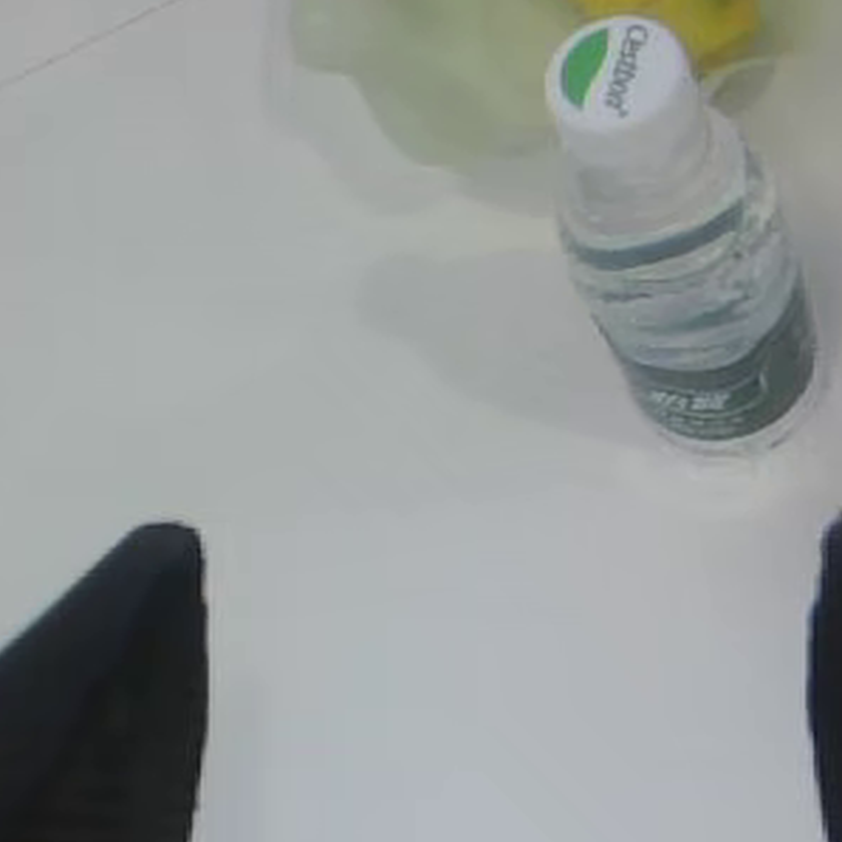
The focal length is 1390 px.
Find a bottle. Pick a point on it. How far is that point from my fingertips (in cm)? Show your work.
Where the fingertips would meet: at (506, 622), depth ~ 12.0 cm
Bottle: at (688, 275), depth ~ 34.1 cm
Forward = object depth - fingertip depth = 34.1 - 12.0 = 22.1 cm
Right of the fingertips ~ 4.9 cm
Down from the fingertips ~ -2.7 cm
Total distance = sqrt(forward**2 + right**2 + down**2) = sqrt(22.1**2 + 4.9**2 + (-2.7)**2) = 22.8 cm
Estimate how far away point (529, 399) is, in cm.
47.2
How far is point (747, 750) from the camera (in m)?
0.399
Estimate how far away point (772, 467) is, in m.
0.436
